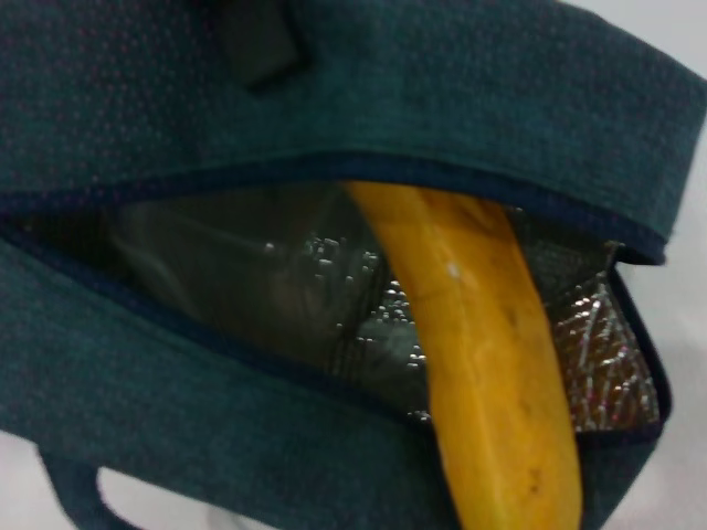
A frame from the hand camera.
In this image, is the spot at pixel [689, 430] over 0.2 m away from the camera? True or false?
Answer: true
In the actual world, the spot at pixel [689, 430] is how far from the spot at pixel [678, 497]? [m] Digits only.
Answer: 0.032
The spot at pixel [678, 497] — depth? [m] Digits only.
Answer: 0.306
